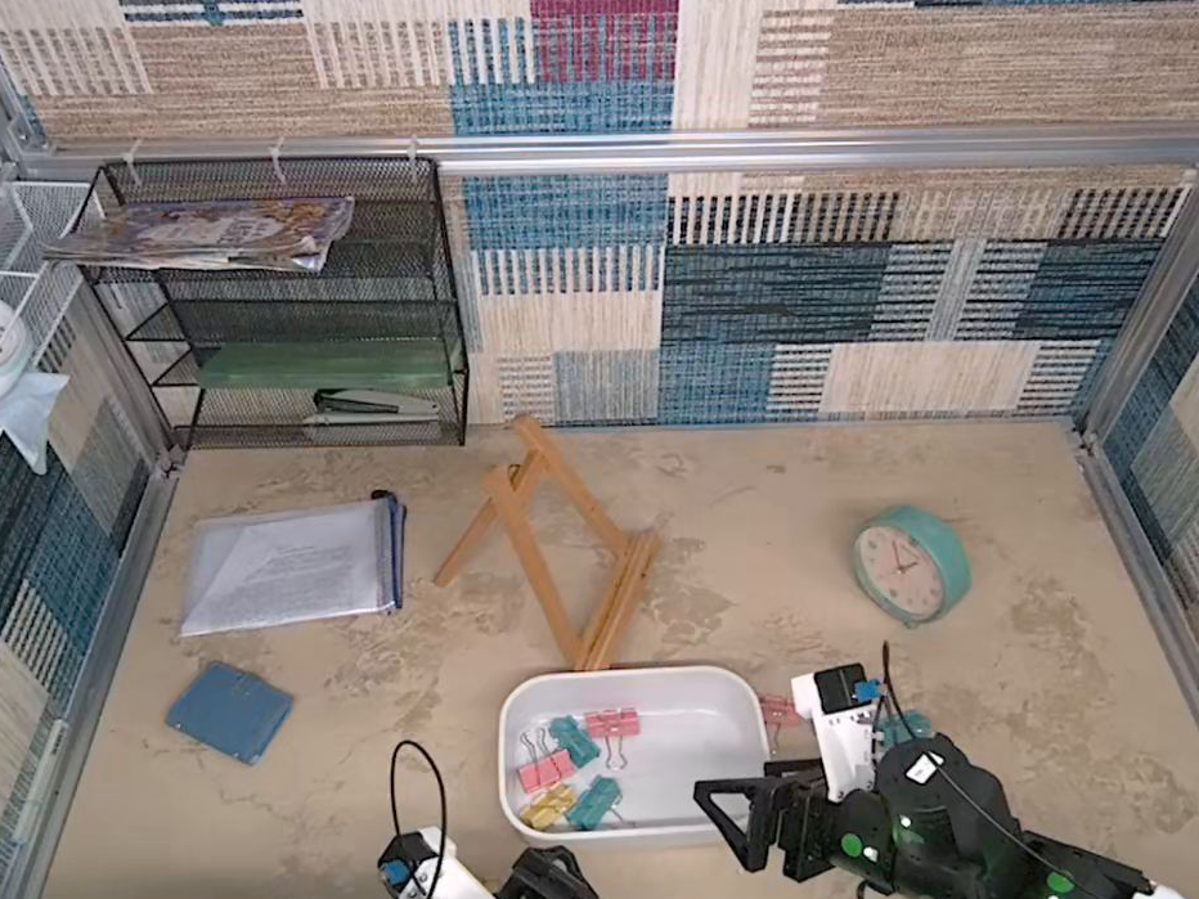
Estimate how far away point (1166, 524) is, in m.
1.134
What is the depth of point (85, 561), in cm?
108.7
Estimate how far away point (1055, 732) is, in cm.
96.7
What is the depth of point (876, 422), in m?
1.256
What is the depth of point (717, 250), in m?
1.073
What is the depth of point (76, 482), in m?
1.073
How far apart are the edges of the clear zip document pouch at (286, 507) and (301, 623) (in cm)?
16.4
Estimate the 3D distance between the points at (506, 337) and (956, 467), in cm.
57.0
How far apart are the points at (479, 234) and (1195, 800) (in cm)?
90.7
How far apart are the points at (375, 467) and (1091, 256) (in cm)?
85.8
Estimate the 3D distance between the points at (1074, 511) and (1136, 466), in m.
0.115
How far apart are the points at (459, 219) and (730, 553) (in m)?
0.472
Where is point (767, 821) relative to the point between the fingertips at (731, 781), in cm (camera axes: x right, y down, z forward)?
1.1, 0.1, -10.1
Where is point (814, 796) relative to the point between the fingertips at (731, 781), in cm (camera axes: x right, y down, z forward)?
4.3, -1.6, -10.2
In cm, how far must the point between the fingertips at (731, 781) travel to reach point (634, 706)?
21.5
